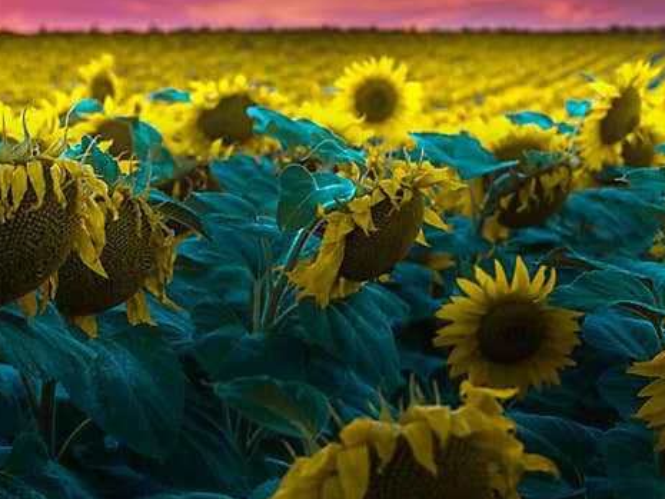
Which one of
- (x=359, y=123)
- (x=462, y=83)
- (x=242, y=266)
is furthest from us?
(x=462, y=83)

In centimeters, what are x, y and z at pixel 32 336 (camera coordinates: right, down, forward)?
(-42, 12, 154)

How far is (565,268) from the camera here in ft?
10.2

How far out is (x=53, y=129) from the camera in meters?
2.50

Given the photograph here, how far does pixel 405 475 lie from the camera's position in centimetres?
125

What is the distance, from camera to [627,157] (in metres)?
4.28

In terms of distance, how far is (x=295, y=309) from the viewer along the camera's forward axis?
230 cm

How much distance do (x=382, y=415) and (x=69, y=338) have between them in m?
0.55

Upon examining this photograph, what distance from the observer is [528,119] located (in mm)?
4181

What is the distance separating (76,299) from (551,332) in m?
1.40

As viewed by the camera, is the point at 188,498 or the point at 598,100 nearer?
the point at 188,498

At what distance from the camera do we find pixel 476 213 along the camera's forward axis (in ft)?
11.7

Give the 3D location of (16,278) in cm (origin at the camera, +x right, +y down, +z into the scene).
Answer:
(-41, 4, 142)

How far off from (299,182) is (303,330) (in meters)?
0.29

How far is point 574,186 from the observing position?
12.3ft

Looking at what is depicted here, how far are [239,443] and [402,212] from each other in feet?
1.93

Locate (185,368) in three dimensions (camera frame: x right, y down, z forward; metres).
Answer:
(-0.31, 0.25, 2.32)

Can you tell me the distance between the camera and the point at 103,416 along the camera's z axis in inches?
64.8

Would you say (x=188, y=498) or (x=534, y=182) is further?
(x=534, y=182)

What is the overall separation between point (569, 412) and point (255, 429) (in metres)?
0.98

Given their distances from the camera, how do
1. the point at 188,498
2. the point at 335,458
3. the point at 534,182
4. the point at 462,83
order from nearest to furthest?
the point at 335,458 < the point at 188,498 < the point at 534,182 < the point at 462,83

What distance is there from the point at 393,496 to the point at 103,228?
2.01 feet

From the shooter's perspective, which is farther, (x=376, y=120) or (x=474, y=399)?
(x=376, y=120)
